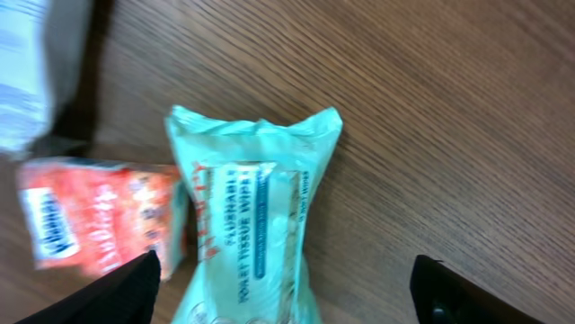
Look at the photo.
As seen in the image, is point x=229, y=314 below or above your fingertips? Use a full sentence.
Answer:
In the image, point x=229, y=314 is below the fingertips.
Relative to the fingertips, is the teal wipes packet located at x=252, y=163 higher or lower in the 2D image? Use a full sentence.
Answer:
In the 2D image, the teal wipes packet located at x=252, y=163 appears higher than the fingertips.
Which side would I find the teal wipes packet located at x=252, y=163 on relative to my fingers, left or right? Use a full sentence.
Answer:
Relative to the end effector, the teal wipes packet located at x=252, y=163 falls on the left.
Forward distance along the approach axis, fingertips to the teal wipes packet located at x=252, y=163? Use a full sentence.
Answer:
Moving straight along its axis, the tool tip reaches the level of the teal wipes packet located at x=252, y=163 after 0.04 m.
